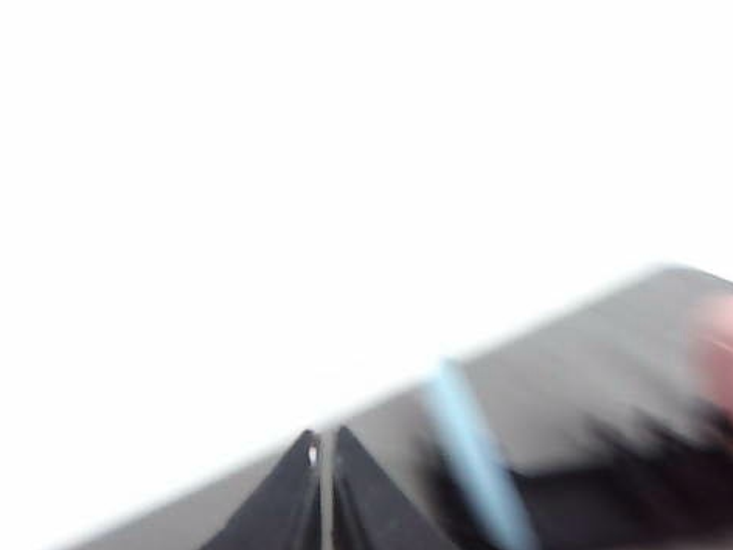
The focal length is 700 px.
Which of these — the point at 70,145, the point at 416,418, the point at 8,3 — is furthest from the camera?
the point at 416,418

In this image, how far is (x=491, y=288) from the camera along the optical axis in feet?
3.42

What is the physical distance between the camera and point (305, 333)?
2.852ft

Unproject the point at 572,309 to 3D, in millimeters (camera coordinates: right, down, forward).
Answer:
(321, 55, 1120)

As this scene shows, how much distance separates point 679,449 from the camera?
78.5 centimetres

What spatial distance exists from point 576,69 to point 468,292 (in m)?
0.34

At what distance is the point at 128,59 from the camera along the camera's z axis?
66.0cm

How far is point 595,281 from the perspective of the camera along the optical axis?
118.3 cm

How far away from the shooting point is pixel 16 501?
2.366ft

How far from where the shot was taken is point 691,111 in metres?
1.18

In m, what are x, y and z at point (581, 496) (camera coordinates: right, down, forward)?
(0.229, 0.237, 0.767)

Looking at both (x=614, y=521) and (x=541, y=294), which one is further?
(x=541, y=294)

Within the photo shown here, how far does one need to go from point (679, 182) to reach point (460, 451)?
81.5 cm

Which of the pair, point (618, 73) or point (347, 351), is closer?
point (347, 351)

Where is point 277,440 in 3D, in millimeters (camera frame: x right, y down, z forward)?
(-114, 212, 898)

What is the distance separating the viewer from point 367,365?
0.95 metres

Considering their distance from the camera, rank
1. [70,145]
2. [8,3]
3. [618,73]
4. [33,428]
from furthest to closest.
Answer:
1. [618,73]
2. [33,428]
3. [70,145]
4. [8,3]

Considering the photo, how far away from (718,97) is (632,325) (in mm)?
431

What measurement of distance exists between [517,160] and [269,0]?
1.407 ft

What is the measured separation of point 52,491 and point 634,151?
0.95 m

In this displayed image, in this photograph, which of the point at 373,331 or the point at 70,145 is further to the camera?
the point at 373,331

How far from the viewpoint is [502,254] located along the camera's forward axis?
1.03m

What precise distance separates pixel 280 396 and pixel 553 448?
0.34 metres
